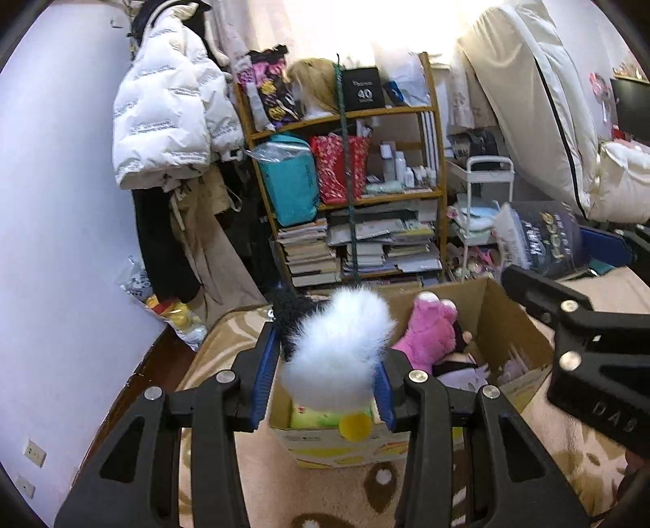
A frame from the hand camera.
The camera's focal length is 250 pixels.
Q1. I want to know how far the surface at [333, 308] is from the camera. Answer in centimeters.
A1. Approximately 9.0 cm.

Q2. How far from the camera would you say the surface at [282, 274] is (centimeters)?
A2. Approximately 107.9 cm.

Q3. What distance is the surface at [456, 244] from the camera at (centimeters)?
A3. Approximately 108.5 cm.

Q4. The surface at [282, 274] is how far from the surface at [242, 217] (centimeters)?
A4. Approximately 29.9 cm.

Q5. Along the camera's viewing axis, how much farther is the surface at [242, 217] than the surface at [141, 237] (centimeters)?
A5. Approximately 28.3 cm.

Q6. Measure the straight-line distance from the surface at [222, 220] to the surface at [333, 308]. Answer in centimeters.
A6. Approximately 97.3 cm.

Q7. what is distance between the surface at [141, 237] and the surface at [210, 120]
Answer in centimeters.
A7. Approximately 46.9 cm.

